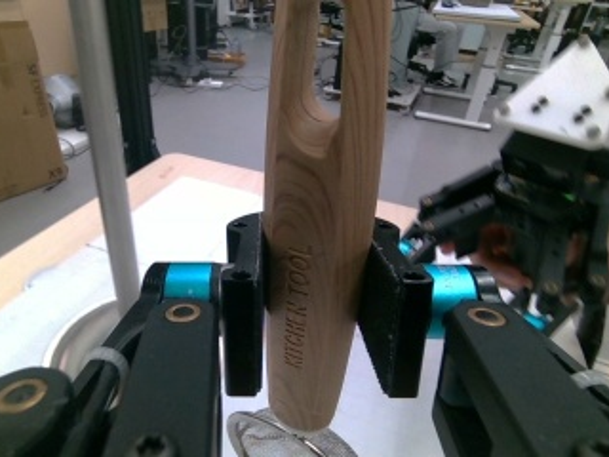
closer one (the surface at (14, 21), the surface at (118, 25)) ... the surface at (118, 25)
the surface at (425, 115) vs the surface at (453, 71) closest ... the surface at (425, 115)
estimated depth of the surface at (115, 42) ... 1.14 metres
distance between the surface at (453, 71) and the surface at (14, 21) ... 3.54 metres
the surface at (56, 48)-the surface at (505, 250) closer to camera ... the surface at (505, 250)
